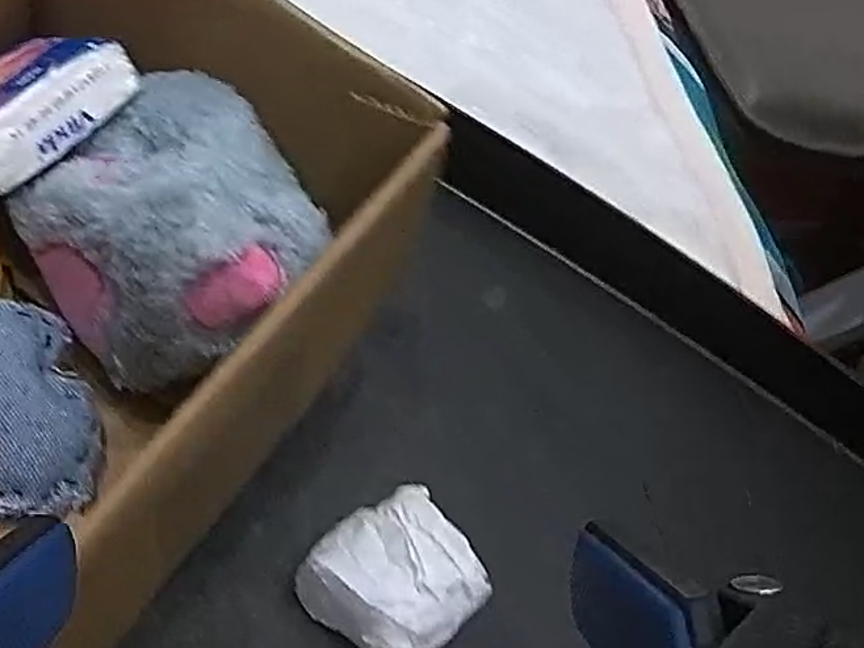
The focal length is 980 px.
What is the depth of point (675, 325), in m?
0.353
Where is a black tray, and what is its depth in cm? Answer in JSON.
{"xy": [624, 375], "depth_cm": 34.1}
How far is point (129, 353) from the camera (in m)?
0.259
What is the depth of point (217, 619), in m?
0.270
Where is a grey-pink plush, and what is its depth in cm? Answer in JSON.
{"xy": [162, 219], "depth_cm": 23.8}
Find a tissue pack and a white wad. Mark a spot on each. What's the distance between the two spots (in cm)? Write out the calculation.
Tissue pack: at (46, 110), depth: about 25.7 cm
White wad: at (395, 588), depth: about 25.9 cm
Difference across the image: about 16.1 cm
Depth difference = 25.9 - 25.7 = 0.2 cm
Distance = sqrt(difference across the image^2 + depth difference^2) = sqrt(16.1^2 + 0.2^2) = 16.1 cm
